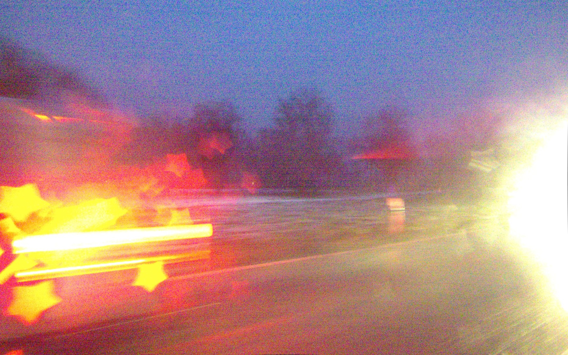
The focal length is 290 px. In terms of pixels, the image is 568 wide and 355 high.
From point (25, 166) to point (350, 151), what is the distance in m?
37.0

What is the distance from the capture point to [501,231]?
28.7 ft

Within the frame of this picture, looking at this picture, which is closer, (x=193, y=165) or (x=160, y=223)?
(x=160, y=223)

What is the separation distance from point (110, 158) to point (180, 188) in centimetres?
50

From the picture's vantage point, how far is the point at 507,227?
9.60 metres

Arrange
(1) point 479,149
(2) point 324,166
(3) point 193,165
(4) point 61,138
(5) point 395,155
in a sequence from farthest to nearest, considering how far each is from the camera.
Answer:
(2) point 324,166
(1) point 479,149
(5) point 395,155
(3) point 193,165
(4) point 61,138

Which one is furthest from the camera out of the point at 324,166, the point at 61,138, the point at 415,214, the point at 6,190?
the point at 324,166

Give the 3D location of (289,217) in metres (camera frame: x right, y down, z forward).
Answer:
(0.13, 1.30, 10.29)

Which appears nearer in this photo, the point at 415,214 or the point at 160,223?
the point at 160,223

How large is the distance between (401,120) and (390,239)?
2982 centimetres

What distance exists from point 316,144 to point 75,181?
22222 mm

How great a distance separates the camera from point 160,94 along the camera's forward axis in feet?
6.93

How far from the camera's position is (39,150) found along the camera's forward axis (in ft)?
5.93

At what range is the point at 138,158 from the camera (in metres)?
2.12

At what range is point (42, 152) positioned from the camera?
1813 millimetres

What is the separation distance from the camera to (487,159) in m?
39.4

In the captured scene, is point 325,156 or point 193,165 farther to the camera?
point 325,156

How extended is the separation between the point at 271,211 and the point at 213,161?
414 inches

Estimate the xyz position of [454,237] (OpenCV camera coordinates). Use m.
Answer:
(4.54, 1.51, 7.85)

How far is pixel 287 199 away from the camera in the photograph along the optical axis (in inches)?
739

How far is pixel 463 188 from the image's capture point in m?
28.2

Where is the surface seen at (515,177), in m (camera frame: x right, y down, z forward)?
(57.96, -0.51, 73.70)

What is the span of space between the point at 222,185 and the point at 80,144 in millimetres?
980
